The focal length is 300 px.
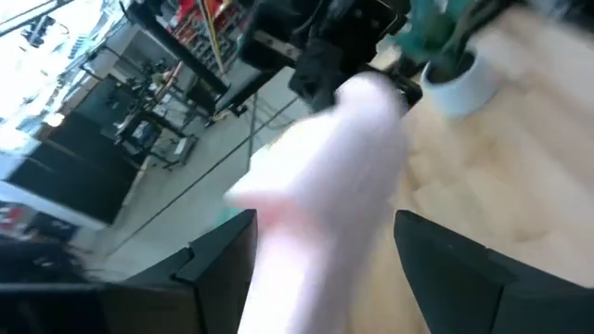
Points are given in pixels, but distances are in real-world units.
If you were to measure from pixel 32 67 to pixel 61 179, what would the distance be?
4.902 feet

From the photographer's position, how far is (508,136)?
1.447 feet

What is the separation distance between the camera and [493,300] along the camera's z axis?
60 millimetres

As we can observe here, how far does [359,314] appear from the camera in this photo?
1.470ft

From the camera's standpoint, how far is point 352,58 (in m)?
0.295

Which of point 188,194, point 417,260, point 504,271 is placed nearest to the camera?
point 504,271

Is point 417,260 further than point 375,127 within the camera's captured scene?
No

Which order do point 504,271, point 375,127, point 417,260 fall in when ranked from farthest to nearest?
point 375,127 → point 417,260 → point 504,271

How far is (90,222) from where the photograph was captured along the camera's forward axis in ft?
14.383

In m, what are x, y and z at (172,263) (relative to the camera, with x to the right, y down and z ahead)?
(-0.028, 0.021, 0.067)

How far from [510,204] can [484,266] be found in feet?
1.318

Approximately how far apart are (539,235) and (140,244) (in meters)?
4.003

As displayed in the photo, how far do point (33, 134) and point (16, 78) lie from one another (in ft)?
2.362

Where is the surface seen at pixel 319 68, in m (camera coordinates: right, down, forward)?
(0.018, -0.091, 0.270)

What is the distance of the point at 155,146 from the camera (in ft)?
14.298

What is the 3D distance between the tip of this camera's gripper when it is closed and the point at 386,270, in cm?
39.4

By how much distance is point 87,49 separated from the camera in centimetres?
400.4

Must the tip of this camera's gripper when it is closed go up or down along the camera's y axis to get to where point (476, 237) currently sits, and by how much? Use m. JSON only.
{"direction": "down", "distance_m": 0.070}

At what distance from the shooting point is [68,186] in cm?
415.2

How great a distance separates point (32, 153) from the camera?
12.890 feet

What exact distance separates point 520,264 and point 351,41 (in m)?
0.268

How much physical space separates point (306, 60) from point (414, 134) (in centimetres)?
36.7

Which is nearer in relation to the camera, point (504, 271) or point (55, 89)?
point (504, 271)

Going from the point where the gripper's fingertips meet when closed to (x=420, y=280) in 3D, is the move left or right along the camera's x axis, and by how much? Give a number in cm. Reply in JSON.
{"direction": "right", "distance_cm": 2.6}

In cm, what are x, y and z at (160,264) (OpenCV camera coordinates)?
(-3.1, 2.1, 6.6)

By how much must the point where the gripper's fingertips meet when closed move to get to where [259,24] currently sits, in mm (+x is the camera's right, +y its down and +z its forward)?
(-46, -147, 155)

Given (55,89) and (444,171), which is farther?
(55,89)
